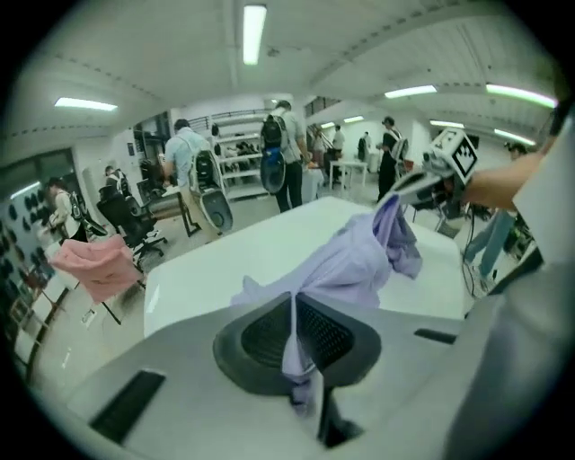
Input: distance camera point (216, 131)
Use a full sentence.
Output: From where the picture was taken, point (216, 131) is about 2.25 m away.
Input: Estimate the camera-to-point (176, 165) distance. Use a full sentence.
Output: Point (176, 165) appears at a camera distance of 0.99 m.
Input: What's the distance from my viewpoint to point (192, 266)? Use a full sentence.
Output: The range from the camera to point (192, 266) is 0.30 m.
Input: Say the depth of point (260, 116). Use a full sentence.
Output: Along the camera's viewing axis, point (260, 116) is 2.35 m out.
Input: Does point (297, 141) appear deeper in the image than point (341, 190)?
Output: No.
